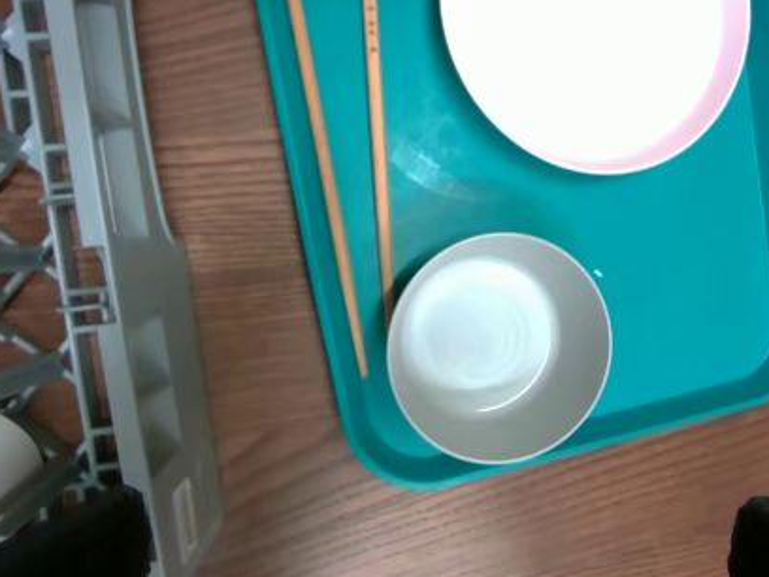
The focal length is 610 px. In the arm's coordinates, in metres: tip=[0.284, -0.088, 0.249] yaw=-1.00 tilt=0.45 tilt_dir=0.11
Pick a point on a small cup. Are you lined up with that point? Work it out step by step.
Small cup: pixel (502, 330)
Where the gripper would land: (346, 339)
Gap right in the picture ≈ 0.090 m
Gap up in the picture ≈ 0.004 m
Picture right, in the arm's axes = (cos(yaw), sin(yaw)) = (cos(-1.00), sin(-1.00)) = (0.540, -0.841)
Picture up, in the arm's axes = (-sin(yaw), cos(yaw)) = (0.841, 0.540)
Move = gap right × picture right + gap up × picture up = 0.090 × (0.540, -0.841) + 0.004 × (0.841, 0.540) = (0.052, -0.074) m
New position = tip + move = (0.284, -0.088) + (0.052, -0.074) = (0.336, -0.162) m
Distance to move = √(0.052² + (-0.074)²) = 0.090 m
Lined up (within 0.02 m)? 0.090 ≥ 0.02, so no
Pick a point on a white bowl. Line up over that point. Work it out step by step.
White bowl: pixel (598, 48)
Where the gripper would land: (346, 339)
Gap right in the picture ≈ 0.145 m
Gap up in the picture ≈ 0.170 m
Picture right, in the arm's axes = (cos(yaw), sin(yaw)) = (cos(-1.00), sin(-1.00)) = (0.540, -0.841)
Picture up, in the arm's axes = (-sin(yaw), cos(yaw)) = (0.841, 0.540)
Move = gap right × picture right + gap up × picture up = 0.145 × (0.540, -0.841) + 0.170 × (0.841, 0.540) = (0.221, -0.030) m
New position = tip + move = (0.284, -0.088) + (0.221, -0.030) = (0.505, -0.118) m
Distance to move = √(0.221² + (-0.030)²) = 0.223 m
Lined up before moving (within 0.02 m)? 0.223 ≥ 0.02, so no
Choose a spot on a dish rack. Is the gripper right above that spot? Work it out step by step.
Dish rack: pixel (70, 140)
Where the gripper would land: (346, 339)
Gap right in the picture ≈ -0.105 m
Gap up in the picture ≈ 0.085 m
Picture right, in the arm's axes = (cos(yaw), sin(yaw)) = (cos(-1.00), sin(-1.00)) = (0.540, -0.841)
Picture up, in the arm's axes = (-sin(yaw), cos(yaw)) = (0.841, 0.540)
Move = gap right × picture right + gap up × picture up = -0.105 × (0.540, -0.841) + 0.085 × (0.841, 0.540) = (0.015, 0.134) m
New position = tip + move = (0.284, -0.088) + (0.015, 0.134) = (0.299, 0.046) m
Distance to move = √(0.015² + 0.134²) = 0.135 m
Lined up (within 0.02 m)? 0.135 ≥ 0.02, so no
